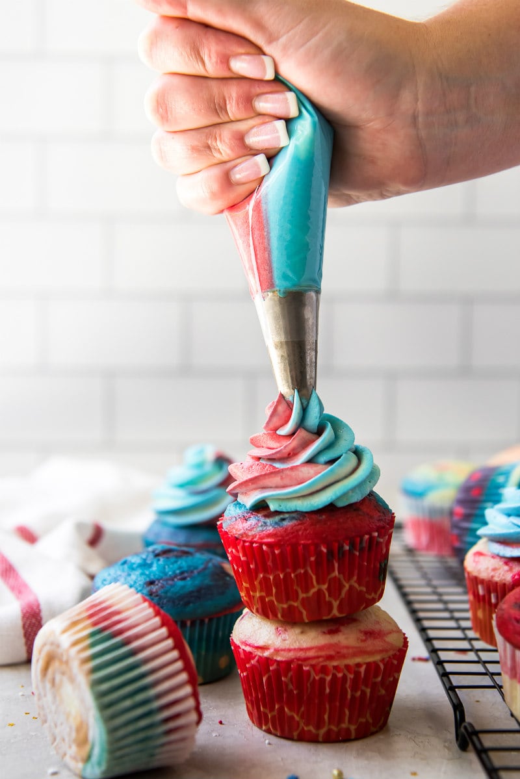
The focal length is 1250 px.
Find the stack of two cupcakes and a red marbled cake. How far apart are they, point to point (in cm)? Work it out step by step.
Stack of two cupcakes: at (312, 587), depth ≈ 49.3 cm
Red marbled cake: at (309, 558), depth ≈ 49.0 cm
Gap in the image plane ≈ 1.2 cm
Depth gap = 49.3 - 49.0 = 0.3 cm
Straight-line distance = sqrt(gap in the image plane^2 + depth gap^2) = sqrt(1.2^2 + 0.3^2) = 1.2 cm
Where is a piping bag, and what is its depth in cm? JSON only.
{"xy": [289, 247], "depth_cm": 50.0}
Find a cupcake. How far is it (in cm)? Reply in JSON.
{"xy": [307, 518], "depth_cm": 49.4}
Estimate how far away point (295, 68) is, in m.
0.501
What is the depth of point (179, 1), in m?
0.496
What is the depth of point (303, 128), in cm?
50.6
